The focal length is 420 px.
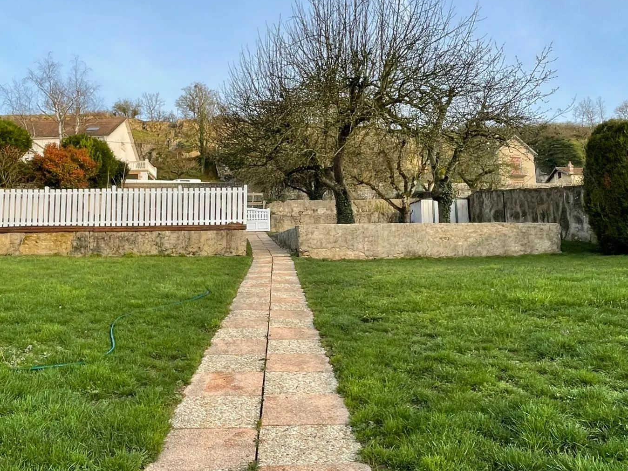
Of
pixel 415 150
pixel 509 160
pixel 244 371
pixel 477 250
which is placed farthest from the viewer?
pixel 509 160

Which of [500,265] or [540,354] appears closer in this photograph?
[540,354]

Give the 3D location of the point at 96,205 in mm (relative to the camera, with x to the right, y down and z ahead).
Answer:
(-5281, -737, 10094)

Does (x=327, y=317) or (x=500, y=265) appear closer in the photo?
(x=327, y=317)

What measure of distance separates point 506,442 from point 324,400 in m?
0.95

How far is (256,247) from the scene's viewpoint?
42.4 ft

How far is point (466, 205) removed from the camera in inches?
662

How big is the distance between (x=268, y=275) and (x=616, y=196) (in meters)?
7.62

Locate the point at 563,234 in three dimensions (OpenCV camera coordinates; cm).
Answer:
(697, -5, 1219)

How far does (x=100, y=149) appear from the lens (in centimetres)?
2493

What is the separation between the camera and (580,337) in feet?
11.0

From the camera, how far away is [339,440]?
1982 mm

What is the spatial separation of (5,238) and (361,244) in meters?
8.35

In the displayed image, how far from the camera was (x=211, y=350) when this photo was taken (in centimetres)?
336

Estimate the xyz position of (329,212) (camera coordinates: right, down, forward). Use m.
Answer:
(0.75, -1.14, 21.11)

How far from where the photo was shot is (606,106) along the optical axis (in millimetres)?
39165

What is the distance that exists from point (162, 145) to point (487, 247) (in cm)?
4829

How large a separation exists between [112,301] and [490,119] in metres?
10.7

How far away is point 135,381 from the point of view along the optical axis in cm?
259

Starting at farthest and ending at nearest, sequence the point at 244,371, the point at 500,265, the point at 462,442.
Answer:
the point at 500,265 > the point at 244,371 > the point at 462,442

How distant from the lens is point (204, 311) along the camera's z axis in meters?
4.49

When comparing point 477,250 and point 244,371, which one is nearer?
point 244,371

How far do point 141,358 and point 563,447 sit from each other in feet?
8.36
